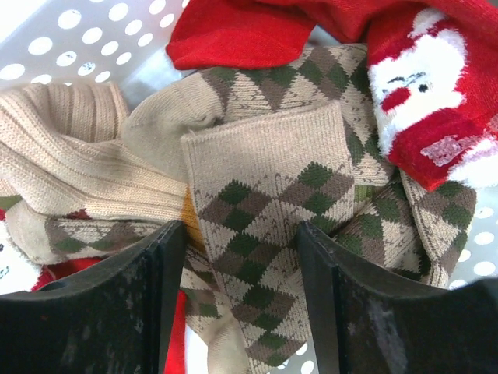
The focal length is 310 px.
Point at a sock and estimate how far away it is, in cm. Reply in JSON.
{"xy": [265, 35], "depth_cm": 14.2}
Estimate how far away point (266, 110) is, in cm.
14.0
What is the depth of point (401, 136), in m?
0.132
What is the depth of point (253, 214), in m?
0.143
